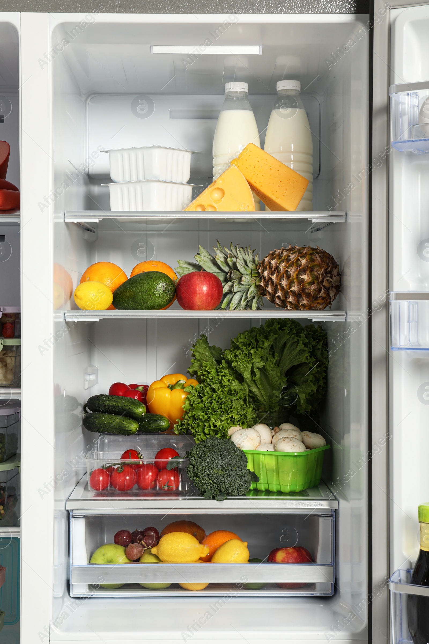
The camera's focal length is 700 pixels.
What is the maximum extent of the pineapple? around 30 centimeters
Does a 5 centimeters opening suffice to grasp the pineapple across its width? no
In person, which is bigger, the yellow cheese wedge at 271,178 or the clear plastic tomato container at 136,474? my pick is the clear plastic tomato container
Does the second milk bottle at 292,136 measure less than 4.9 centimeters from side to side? no
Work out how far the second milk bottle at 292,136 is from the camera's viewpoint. Looks like 136 centimeters.
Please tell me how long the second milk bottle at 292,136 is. I'd guess 25 centimeters.
